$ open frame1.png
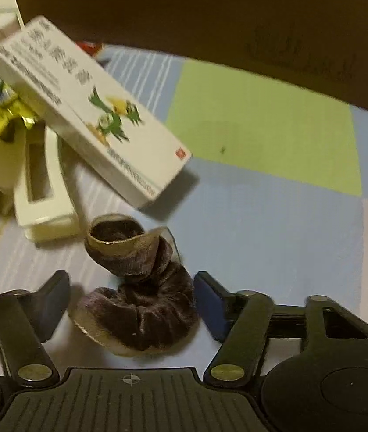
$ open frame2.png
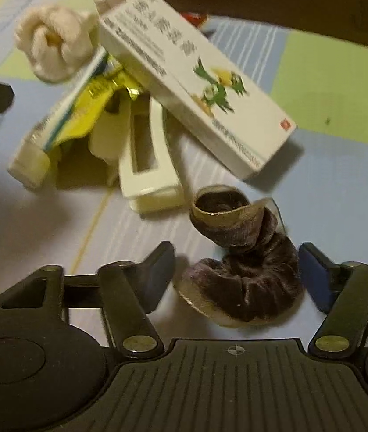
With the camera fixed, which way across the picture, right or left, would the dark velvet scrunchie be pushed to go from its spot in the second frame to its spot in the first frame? left
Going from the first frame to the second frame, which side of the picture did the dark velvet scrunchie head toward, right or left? right
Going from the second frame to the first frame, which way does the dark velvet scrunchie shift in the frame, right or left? left
